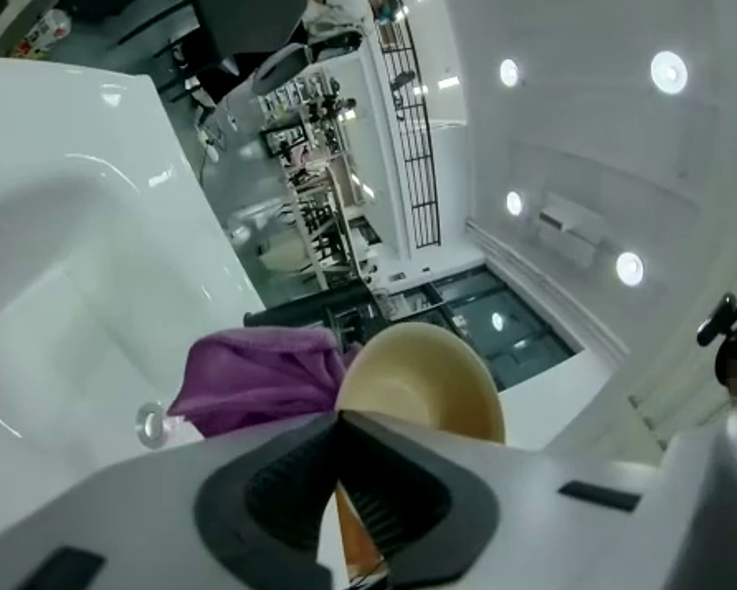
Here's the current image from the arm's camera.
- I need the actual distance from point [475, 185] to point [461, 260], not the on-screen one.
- 1.98 m.
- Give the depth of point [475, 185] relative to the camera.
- 5.89 m.
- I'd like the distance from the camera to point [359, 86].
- 3.97 m.
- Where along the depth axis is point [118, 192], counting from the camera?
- 0.13 m.
